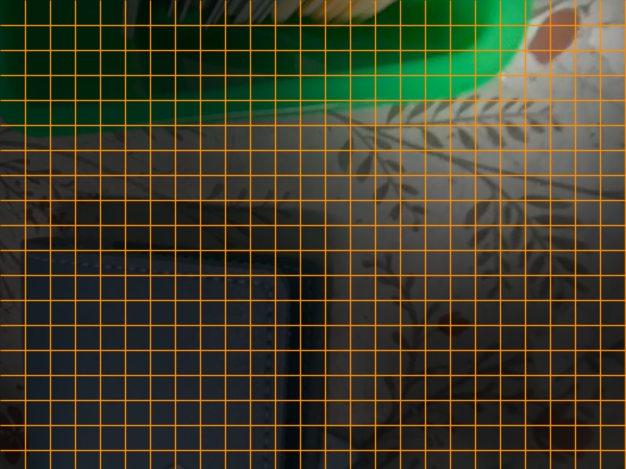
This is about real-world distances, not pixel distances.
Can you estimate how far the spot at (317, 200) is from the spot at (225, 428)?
The distance is about 5.5cm.
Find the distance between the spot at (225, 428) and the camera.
12.0cm, roughly.
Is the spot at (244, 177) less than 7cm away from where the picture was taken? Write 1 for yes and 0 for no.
0
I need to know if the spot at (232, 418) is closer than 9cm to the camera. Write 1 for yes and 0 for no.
0
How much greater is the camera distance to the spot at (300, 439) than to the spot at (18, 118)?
Looks like 2.6cm.
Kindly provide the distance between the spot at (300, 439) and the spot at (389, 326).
~3.3cm
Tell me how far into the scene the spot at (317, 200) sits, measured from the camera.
It's 13.1cm away.
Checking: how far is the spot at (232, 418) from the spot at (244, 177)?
approx 5.5cm
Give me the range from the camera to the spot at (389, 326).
Maybe 13.0cm.
